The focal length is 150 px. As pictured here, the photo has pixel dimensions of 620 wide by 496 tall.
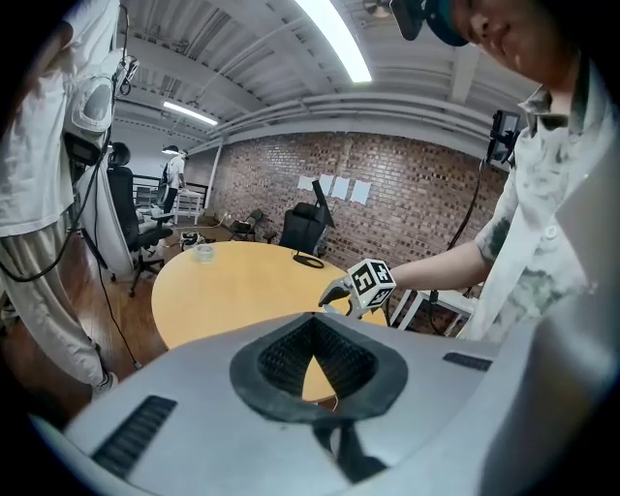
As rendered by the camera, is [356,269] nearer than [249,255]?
Yes

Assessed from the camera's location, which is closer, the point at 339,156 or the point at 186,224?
the point at 339,156

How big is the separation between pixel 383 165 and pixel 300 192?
49.04 inches

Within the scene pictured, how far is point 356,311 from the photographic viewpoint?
0.314 meters

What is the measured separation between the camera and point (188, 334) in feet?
0.824

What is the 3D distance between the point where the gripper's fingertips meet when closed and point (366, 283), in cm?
20.0

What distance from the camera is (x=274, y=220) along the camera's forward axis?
8.262 feet

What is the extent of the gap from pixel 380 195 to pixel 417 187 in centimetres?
45.3

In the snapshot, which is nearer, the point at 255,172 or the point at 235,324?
the point at 235,324

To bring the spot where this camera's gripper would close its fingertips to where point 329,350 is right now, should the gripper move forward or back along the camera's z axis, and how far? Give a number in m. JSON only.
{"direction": "back", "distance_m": 0.022}

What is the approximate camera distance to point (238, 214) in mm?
3057

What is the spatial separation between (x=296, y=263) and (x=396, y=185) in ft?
5.081

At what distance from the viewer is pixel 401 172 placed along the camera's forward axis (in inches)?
59.28

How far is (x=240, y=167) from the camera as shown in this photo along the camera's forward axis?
2985mm

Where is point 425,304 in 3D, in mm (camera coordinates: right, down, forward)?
(1376, 714, 1433)

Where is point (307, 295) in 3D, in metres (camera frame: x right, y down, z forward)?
(-0.016, 0.207, 0.582)

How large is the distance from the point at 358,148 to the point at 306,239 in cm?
144.0

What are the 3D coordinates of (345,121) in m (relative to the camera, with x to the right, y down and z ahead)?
(0.507, -1.860, 1.779)

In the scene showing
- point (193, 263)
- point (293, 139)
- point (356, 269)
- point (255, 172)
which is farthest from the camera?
point (255, 172)

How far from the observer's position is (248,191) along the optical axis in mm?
2855

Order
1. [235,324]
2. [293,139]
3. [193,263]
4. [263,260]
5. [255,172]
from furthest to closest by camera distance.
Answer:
[255,172] > [293,139] > [263,260] > [193,263] > [235,324]

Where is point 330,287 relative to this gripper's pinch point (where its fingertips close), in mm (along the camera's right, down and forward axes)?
(46, 62, 284)

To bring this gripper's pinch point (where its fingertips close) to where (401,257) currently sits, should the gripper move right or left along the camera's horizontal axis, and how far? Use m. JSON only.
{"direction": "right", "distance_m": 1.065}

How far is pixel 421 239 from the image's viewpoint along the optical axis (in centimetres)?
145.5

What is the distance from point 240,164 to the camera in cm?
298.8

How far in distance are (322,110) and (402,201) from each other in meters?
1.695

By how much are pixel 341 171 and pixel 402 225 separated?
106.9cm
